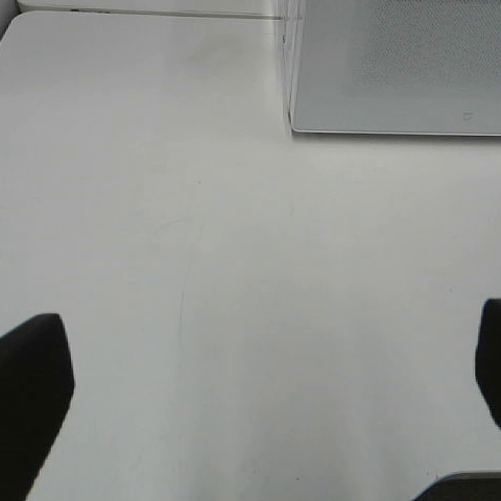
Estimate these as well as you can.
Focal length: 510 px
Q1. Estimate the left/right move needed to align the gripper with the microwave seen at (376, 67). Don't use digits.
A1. ninety-eight millimetres to the right

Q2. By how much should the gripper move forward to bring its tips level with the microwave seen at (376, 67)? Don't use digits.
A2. three hundred ninety-one millimetres

